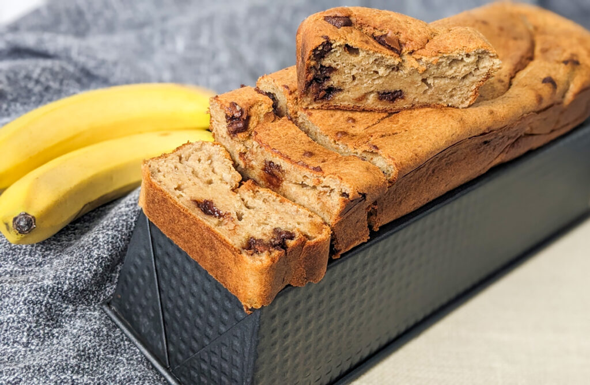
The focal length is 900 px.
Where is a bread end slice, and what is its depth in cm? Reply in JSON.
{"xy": [234, 223], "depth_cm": 38.9}
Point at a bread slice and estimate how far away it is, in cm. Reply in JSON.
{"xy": [388, 62], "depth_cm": 41.5}
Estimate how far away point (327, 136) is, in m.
0.42
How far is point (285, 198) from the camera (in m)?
0.40
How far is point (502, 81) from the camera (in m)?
0.48
